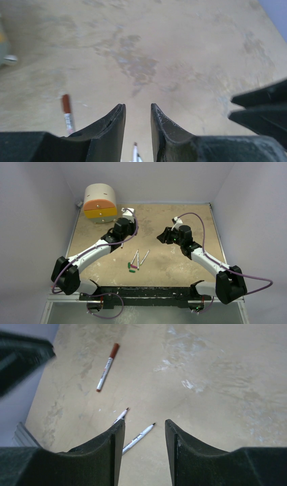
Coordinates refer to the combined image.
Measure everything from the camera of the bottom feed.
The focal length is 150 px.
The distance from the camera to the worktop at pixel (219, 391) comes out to 25.2 centimeters.
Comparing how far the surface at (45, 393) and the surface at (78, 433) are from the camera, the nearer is the surface at (78, 433).
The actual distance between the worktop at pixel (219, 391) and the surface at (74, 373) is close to 44.7 centimeters.
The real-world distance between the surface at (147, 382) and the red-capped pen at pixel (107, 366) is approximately 13.9 centimeters.
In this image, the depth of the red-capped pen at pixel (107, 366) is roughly 40.0 centimeters.
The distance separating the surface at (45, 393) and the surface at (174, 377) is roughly 53.3 centimeters.
